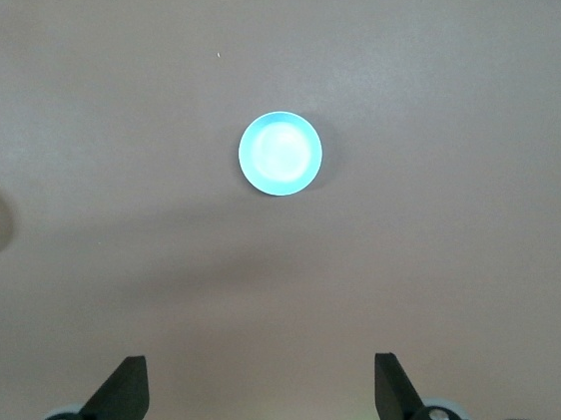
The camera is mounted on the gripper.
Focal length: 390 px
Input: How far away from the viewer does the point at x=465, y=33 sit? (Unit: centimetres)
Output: Around 56 cm.
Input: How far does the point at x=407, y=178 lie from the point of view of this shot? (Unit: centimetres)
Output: Around 60 cm.
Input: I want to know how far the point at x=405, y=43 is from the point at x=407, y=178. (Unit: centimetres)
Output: Around 20 cm.
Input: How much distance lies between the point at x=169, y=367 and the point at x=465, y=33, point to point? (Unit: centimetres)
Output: Around 72 cm.
